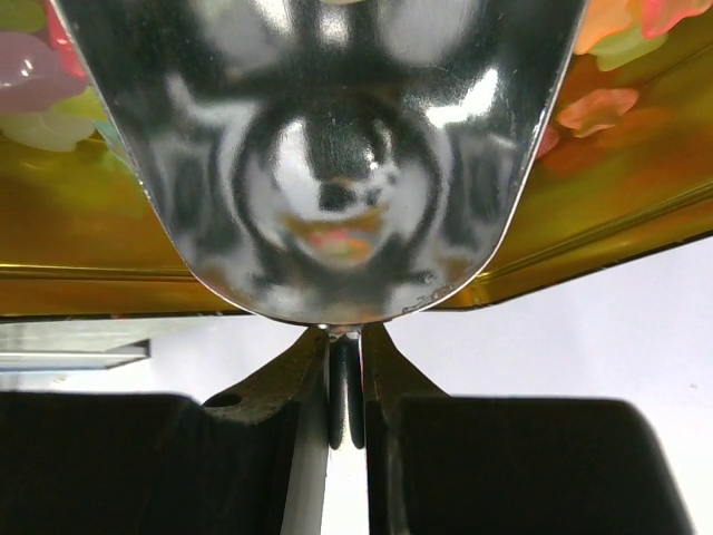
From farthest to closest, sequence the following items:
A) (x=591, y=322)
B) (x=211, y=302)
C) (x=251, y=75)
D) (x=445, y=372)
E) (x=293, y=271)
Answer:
(x=445, y=372) > (x=591, y=322) > (x=211, y=302) > (x=293, y=271) > (x=251, y=75)

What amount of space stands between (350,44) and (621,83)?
90mm

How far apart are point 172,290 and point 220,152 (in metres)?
0.058

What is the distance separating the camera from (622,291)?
28.1cm

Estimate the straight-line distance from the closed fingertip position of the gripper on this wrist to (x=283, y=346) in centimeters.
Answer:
27.2

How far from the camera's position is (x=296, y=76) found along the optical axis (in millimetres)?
74

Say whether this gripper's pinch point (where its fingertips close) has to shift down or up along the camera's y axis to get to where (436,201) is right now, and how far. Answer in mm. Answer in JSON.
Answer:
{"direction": "up", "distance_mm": 32}

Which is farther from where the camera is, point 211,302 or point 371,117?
point 211,302

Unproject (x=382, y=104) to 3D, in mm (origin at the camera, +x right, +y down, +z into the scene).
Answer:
(3, -29, 78)

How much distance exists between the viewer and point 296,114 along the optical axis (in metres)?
0.078

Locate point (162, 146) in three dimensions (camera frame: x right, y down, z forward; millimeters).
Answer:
(-37, -22, 79)

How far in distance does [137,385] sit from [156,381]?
35 mm

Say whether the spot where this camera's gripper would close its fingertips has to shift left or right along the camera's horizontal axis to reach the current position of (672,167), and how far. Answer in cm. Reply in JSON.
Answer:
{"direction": "right", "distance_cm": 9.5}

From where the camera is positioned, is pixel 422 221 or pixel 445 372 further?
pixel 445 372

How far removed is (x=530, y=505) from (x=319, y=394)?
0.226 ft

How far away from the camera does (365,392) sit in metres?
0.083

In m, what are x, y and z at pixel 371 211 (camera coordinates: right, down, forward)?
(0.001, -0.011, 0.090)

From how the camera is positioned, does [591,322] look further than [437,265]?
Yes

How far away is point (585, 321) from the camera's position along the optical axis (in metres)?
0.288

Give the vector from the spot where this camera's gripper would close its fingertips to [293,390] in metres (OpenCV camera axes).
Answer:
(-0.008, 0.005, -0.067)

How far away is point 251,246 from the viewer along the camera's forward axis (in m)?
0.091

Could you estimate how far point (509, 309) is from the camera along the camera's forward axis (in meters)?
0.313

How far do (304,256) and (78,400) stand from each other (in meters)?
0.061

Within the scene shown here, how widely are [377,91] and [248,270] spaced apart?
0.146 feet

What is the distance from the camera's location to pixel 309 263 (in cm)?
9.4

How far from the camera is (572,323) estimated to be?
0.292 metres

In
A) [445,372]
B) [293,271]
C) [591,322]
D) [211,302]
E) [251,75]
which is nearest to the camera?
[251,75]
